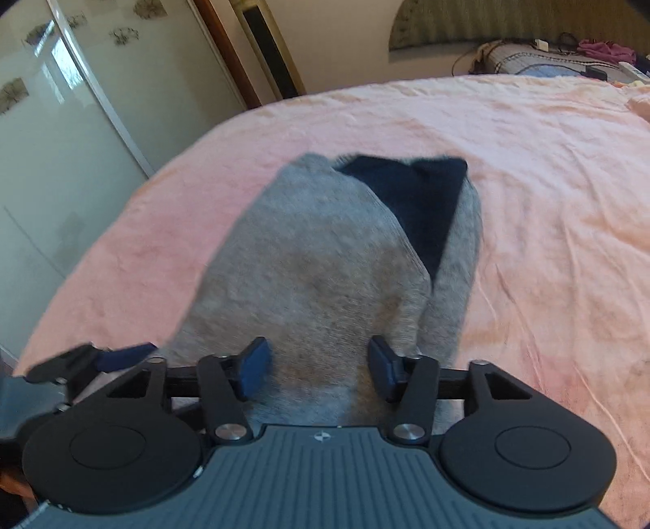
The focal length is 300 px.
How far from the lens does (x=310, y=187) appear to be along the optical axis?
0.239 m

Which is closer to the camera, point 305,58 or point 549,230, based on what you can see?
point 549,230

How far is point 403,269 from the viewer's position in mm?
157

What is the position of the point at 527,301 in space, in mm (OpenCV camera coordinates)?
(121, 17, 147)

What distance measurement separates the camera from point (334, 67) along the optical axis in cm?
111.4

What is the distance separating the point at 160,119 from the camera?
907 millimetres

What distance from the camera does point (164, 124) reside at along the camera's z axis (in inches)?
36.70

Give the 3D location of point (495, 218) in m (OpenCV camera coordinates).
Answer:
(0.131, -0.040, 0.198)

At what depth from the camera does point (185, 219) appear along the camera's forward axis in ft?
1.263

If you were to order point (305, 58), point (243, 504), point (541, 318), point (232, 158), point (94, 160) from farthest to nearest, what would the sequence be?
point (305, 58)
point (94, 160)
point (232, 158)
point (541, 318)
point (243, 504)

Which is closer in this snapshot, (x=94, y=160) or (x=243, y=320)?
(x=243, y=320)

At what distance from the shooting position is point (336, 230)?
19.0 centimetres

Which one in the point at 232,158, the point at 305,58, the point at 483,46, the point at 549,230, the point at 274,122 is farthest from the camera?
the point at 305,58

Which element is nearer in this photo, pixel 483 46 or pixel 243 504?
pixel 243 504

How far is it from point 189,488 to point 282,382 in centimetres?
11.6

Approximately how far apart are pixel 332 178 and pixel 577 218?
205mm

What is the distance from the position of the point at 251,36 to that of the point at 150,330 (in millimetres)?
1184

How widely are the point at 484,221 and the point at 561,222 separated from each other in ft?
0.212

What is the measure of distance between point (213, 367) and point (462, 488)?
0.252ft

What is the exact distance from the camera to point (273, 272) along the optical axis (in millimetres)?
190

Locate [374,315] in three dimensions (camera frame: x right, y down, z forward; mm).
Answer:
(27, 22, 152)

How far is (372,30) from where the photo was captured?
93.5cm

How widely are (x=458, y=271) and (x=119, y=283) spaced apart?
1.285ft
